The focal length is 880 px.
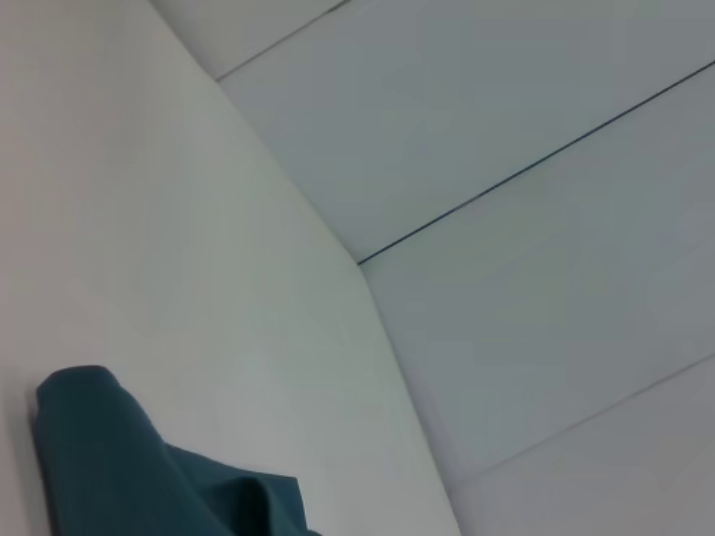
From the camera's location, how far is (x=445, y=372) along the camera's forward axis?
1.117 m

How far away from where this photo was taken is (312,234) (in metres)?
1.067

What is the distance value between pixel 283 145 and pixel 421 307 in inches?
11.41

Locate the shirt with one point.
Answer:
(135, 519)

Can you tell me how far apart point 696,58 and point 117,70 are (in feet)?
2.609

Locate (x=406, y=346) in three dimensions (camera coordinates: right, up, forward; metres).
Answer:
(0.065, -0.104, 1.165)

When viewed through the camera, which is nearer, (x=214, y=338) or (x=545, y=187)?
(x=214, y=338)

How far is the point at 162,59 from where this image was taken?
2.740 ft

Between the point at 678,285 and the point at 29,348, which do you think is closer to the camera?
the point at 29,348

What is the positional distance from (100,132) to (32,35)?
0.071 meters

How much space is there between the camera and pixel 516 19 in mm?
1050

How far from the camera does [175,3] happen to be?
3.030 ft

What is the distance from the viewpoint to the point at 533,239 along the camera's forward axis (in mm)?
1158

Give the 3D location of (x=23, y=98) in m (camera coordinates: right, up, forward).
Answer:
(-0.186, 0.095, 0.501)

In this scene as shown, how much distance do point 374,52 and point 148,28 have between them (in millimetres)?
287

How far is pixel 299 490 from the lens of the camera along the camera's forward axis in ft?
1.859

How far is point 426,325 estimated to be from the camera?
3.833ft

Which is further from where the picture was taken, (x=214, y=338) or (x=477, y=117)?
(x=477, y=117)
